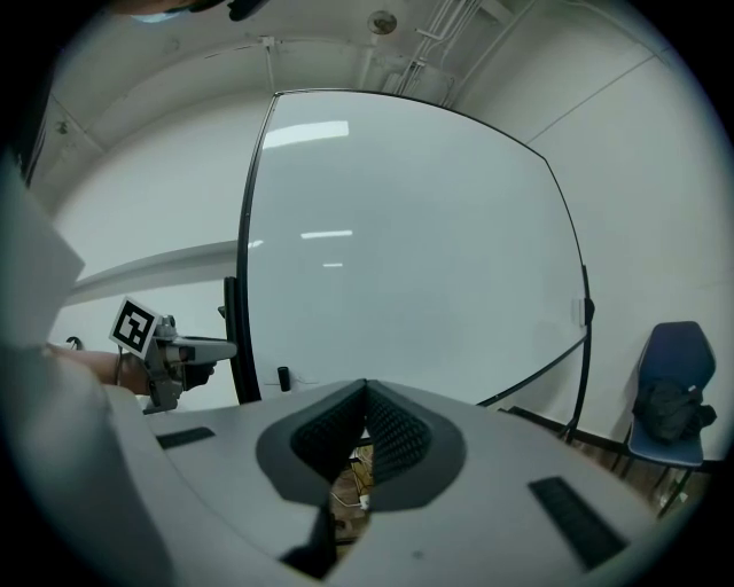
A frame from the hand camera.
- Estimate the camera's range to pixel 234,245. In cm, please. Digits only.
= 73.6
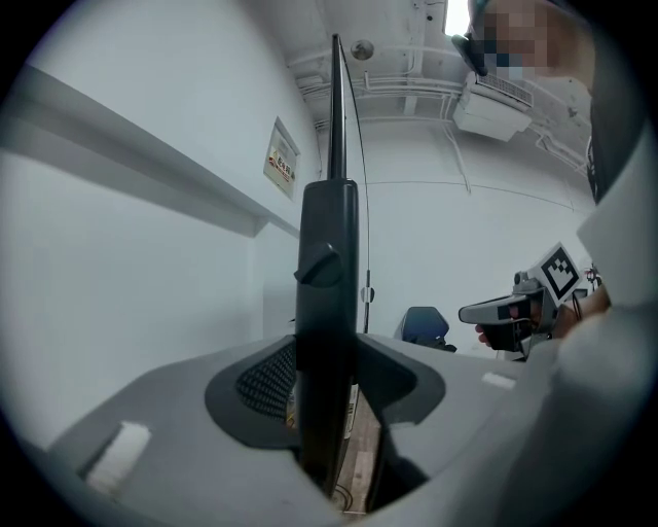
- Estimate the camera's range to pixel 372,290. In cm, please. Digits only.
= 131.8
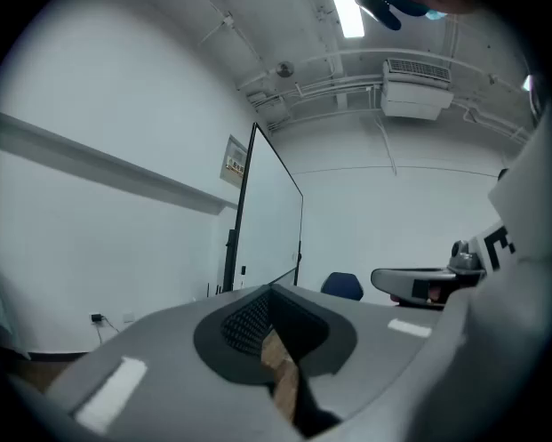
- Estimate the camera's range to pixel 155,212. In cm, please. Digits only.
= 79.5
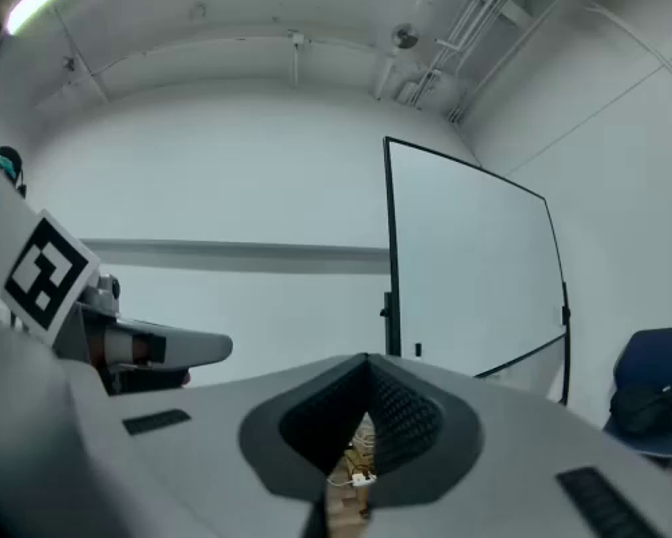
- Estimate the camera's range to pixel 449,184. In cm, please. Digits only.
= 65.0
